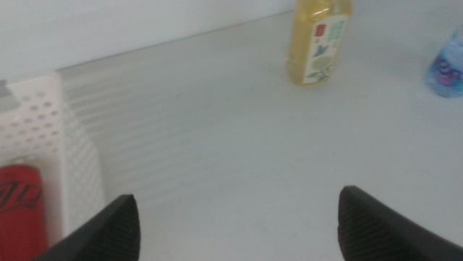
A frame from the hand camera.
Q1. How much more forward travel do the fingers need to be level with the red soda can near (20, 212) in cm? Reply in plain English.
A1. About 18.7 centimeters along the axis.

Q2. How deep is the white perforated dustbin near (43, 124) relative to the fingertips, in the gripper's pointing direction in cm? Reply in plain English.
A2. That'd be 26.1 centimeters.

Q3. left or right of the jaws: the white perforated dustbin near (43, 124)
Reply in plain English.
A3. It's left for the white perforated dustbin near (43, 124).

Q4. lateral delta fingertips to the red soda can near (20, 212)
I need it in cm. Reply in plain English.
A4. Something like 22.2 centimeters to the left.

